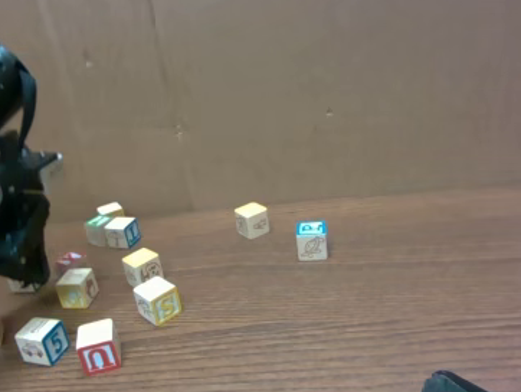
is the cream cube at x=159, y=300 over 6cm wide
Return a boolean. False
